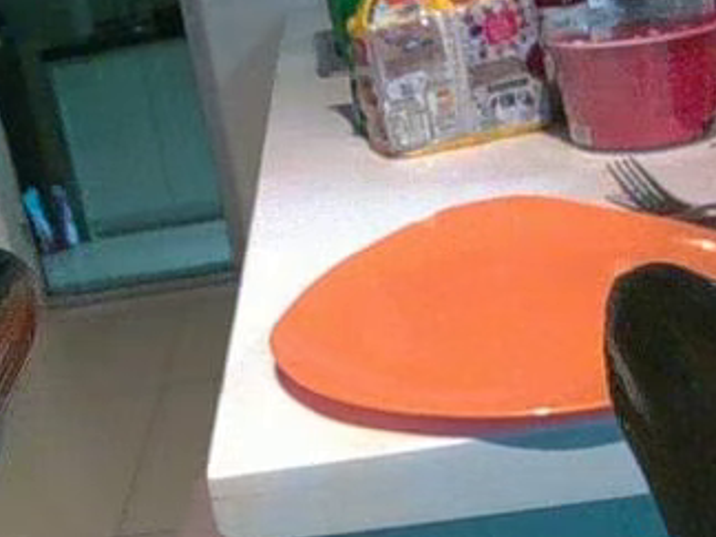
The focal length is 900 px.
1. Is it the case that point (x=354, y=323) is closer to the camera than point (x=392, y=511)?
Nope
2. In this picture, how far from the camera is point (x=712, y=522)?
8.7 cm
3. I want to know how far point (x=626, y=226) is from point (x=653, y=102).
17.6 cm
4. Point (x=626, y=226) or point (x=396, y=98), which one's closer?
Point (x=626, y=226)
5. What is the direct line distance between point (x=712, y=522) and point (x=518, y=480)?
27.2 cm
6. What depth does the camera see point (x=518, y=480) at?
35.2 cm
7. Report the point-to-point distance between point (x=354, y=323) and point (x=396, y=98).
33.4 cm
